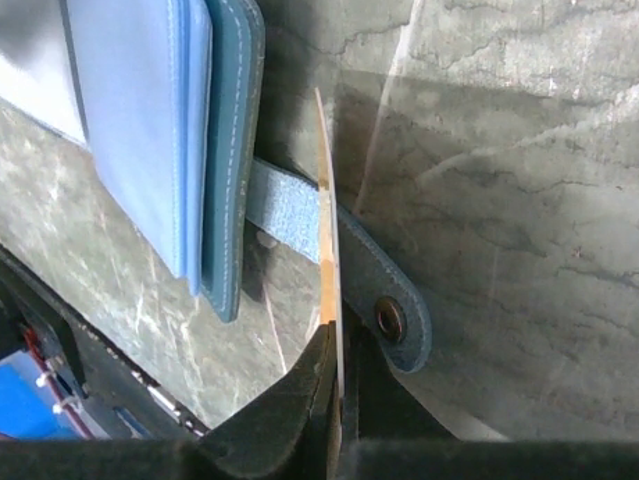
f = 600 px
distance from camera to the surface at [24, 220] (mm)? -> 367 mm.
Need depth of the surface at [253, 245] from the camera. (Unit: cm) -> 18 cm.
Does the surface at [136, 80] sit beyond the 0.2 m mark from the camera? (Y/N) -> N.
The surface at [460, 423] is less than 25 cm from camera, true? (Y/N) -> Y.
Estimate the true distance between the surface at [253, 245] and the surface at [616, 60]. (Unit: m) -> 0.12 m.
